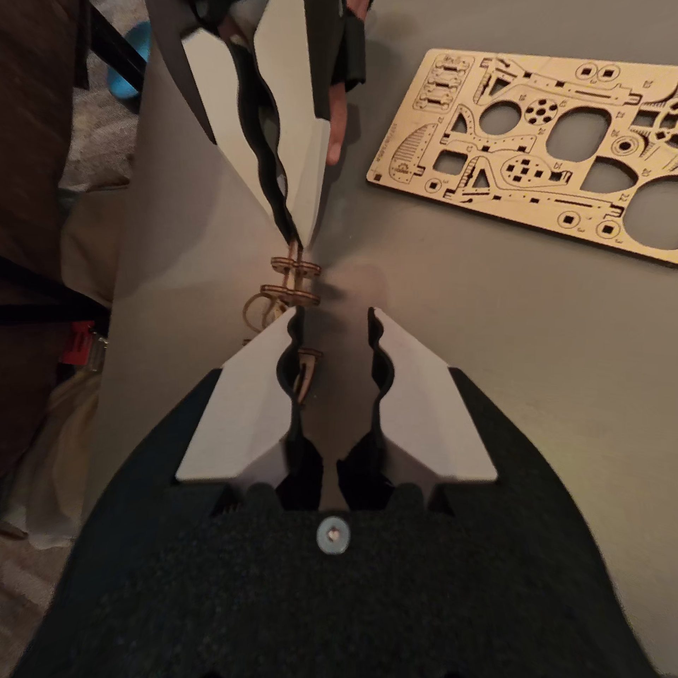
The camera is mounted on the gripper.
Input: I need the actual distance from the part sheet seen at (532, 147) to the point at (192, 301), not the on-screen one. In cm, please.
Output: ~24.4cm
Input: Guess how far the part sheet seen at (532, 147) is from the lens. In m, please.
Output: ~0.153m
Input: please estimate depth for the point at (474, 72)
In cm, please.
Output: ~16.8cm
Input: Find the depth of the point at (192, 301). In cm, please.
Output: ~22.7cm
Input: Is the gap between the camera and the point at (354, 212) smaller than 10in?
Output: Yes
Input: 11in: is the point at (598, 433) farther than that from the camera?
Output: No
